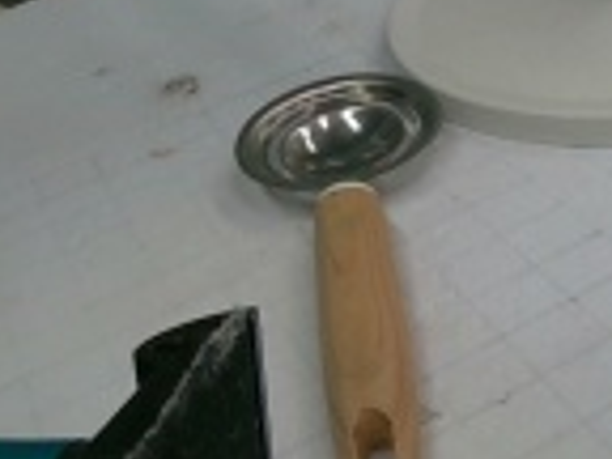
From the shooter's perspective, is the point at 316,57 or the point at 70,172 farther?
the point at 316,57

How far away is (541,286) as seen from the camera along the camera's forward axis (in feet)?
0.84

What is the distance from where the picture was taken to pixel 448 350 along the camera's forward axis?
0.812ft

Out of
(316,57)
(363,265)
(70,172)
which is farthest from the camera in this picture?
(316,57)

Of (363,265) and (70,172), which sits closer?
(363,265)

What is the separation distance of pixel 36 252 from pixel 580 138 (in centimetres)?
19.2

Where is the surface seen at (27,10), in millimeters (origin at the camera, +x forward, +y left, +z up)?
(558, 146, 117)

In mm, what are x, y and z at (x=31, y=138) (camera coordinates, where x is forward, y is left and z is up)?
(423, 111, 37)

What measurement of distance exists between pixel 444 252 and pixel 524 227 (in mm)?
26

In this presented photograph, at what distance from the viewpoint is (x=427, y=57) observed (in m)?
0.37

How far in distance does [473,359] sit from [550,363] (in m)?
0.02

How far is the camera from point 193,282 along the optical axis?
12.04 inches

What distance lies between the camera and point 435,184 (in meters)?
0.31

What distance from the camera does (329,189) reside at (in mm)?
291

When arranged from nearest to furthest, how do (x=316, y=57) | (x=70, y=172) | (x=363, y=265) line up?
(x=363, y=265) < (x=70, y=172) < (x=316, y=57)

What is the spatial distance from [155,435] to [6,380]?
0.23 metres

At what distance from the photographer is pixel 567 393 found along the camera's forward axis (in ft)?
0.73

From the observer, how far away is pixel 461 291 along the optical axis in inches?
10.44

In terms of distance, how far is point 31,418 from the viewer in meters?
0.28

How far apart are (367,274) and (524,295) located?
45 mm

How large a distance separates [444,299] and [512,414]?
51 millimetres

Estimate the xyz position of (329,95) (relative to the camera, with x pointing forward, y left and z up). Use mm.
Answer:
(353, -10, 49)
